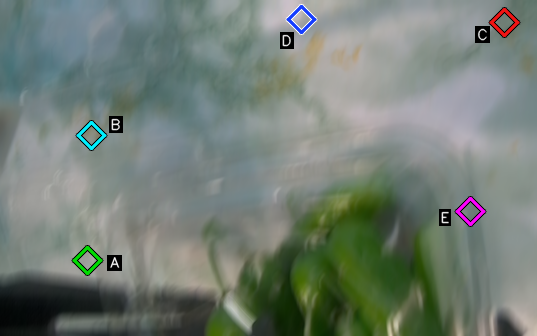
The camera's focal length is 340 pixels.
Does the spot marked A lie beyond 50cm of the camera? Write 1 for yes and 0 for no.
0

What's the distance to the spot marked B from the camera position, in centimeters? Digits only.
25.5

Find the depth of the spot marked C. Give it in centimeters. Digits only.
10.0

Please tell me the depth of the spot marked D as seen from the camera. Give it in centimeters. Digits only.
15.0

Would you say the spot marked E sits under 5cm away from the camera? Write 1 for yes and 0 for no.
0

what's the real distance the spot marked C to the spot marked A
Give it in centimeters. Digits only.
28.5

